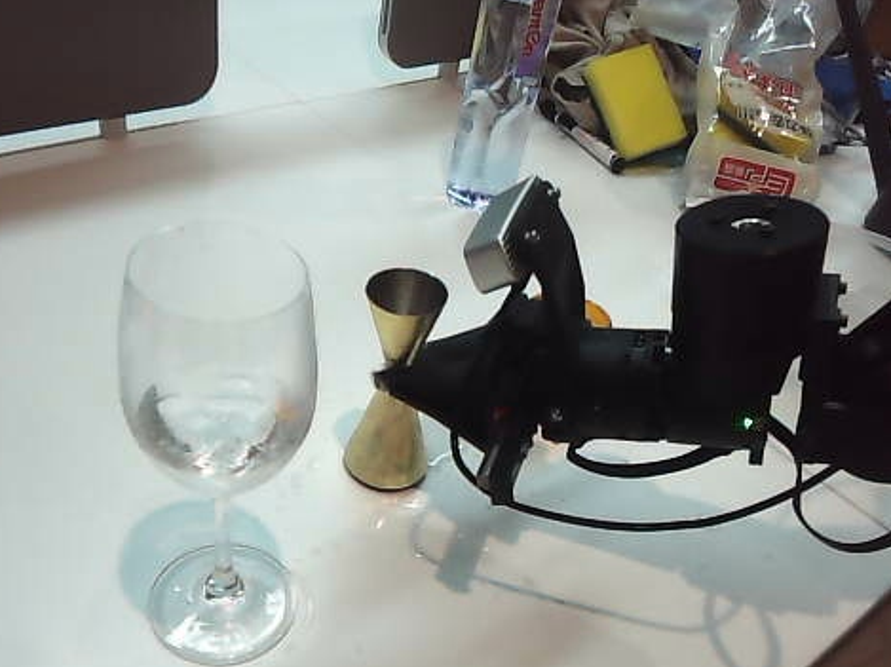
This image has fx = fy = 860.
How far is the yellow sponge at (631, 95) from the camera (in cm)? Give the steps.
Real span ~ 10.3 cm
Edges: (615, 54), (654, 151)
Span in the image = sqrt((654 - 615)**2 + (151 - 54)**2) = 105 px
Depth = focal length * real span / span in the image = 860 * 10.3 / 105 = 84.4 cm
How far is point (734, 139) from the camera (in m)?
0.806
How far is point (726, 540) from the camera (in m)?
0.528
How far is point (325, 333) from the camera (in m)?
0.618
